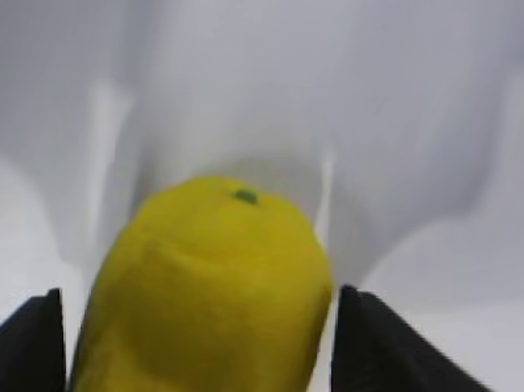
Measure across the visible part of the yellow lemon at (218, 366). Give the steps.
True span ≈ 4.1 cm
Edges: (81, 332), (307, 389)
Apparent span = √((307 - 81)² + (389 - 332)²) = 233 px
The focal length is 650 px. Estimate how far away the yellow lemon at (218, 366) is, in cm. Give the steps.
Distance = focal length × true span / apparent span = 650 × 4.1 / 233 = 11.4 cm
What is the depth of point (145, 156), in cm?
14.0
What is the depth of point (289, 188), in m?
0.137
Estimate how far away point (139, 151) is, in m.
0.140
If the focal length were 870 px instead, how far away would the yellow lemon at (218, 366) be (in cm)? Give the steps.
Distance = focal length × true span / apparent span = 870 × 4.1 / 233 = 15.3 cm
